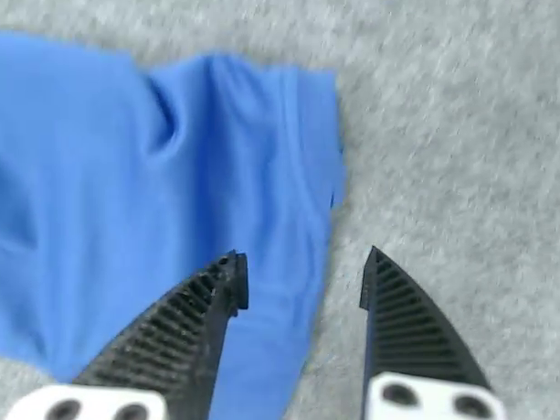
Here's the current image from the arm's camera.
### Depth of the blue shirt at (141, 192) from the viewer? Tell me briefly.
About 0.203 metres from the camera.

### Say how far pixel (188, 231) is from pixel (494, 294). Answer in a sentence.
It comes to 0.163 metres.

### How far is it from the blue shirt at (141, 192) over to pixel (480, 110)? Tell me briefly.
Estimated: 0.171 metres.

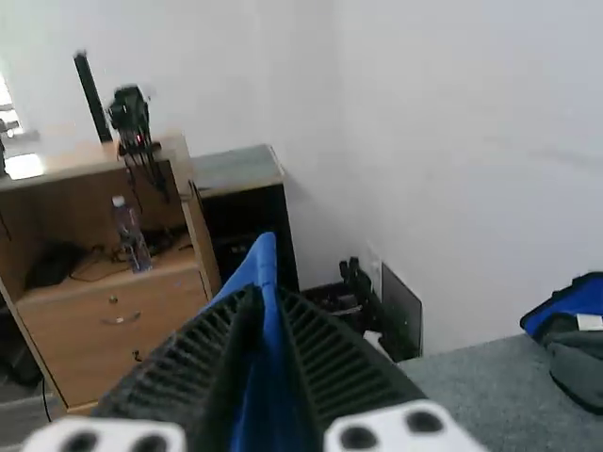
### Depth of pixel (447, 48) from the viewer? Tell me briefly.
About 0.743 metres from the camera.

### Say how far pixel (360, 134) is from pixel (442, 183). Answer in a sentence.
It comes to 0.431 metres.

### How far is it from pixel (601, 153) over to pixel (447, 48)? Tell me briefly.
Estimated: 0.346 metres.

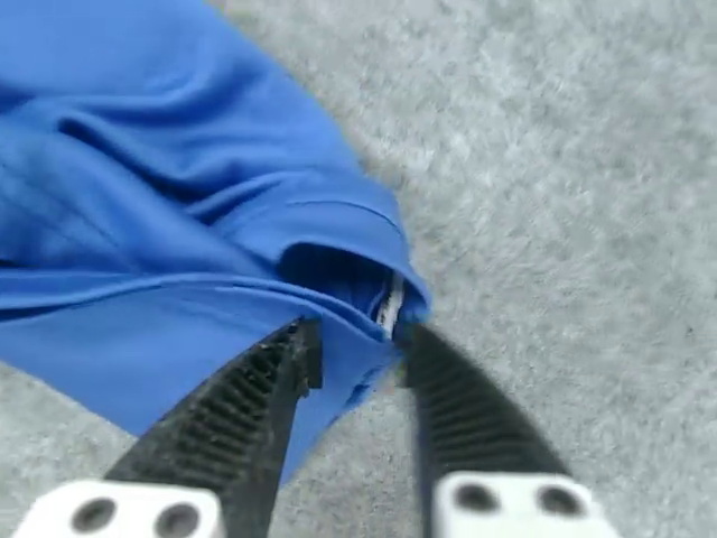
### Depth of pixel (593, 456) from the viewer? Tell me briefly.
About 0.203 metres from the camera.

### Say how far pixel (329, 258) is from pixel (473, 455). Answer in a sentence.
It comes to 0.074 metres.

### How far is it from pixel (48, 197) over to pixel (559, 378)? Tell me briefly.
Estimated: 0.179 metres.

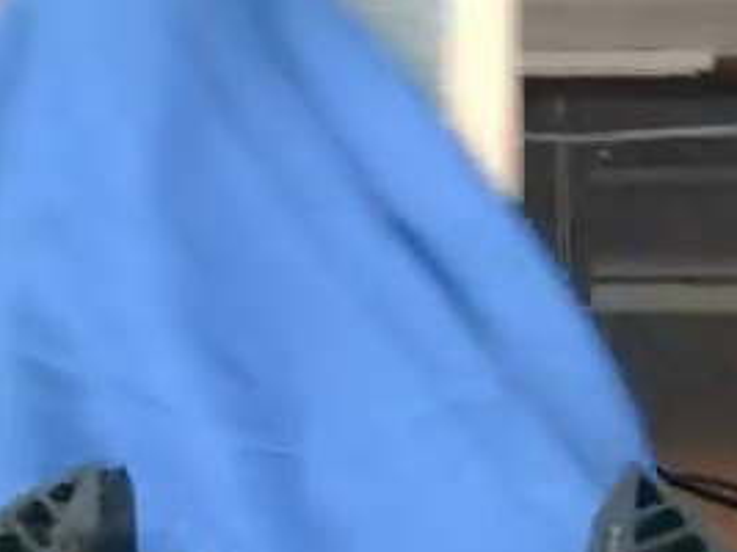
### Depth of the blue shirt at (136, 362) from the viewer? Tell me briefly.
About 0.237 metres from the camera.

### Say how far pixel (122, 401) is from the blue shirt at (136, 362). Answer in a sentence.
It comes to 0.008 metres.

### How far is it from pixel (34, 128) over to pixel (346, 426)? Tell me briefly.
Estimated: 0.084 metres.

